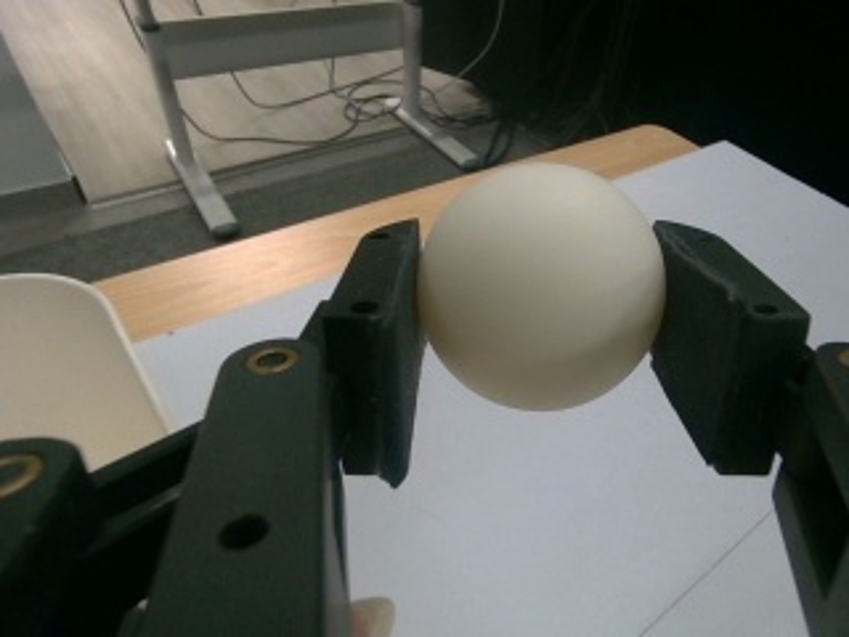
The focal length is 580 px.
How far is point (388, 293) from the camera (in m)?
0.086
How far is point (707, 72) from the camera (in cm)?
146.4
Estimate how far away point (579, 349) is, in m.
0.098
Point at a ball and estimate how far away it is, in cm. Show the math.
Pixel: (542, 285)
Endpoints: (420, 286), (664, 286)
Size in pixels = 664 − 420 = 244 px
Actual size ≈ 4.3 cm
Distance = focal length × actual size ÷ size in pixels = 580 × 4.3 ÷ 244 = 10.2 cm
